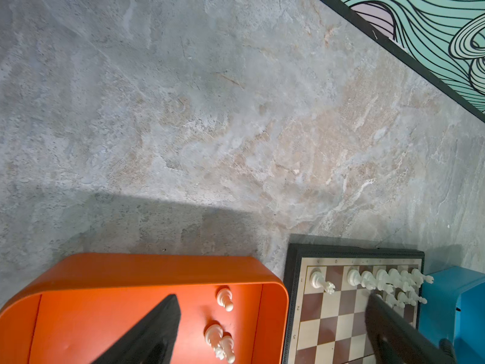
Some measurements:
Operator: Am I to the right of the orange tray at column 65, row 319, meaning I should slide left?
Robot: Yes
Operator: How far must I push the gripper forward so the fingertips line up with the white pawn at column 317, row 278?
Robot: 11.0 cm.
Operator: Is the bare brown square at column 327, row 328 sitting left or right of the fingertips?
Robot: Right for the bare brown square at column 327, row 328.
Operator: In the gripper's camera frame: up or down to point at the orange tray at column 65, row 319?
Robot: In the picture, down.
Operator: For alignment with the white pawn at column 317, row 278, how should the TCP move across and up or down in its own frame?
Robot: Shift 5.6 cm right and 11.2 cm down.
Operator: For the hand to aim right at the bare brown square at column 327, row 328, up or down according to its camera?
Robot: The answer is down.
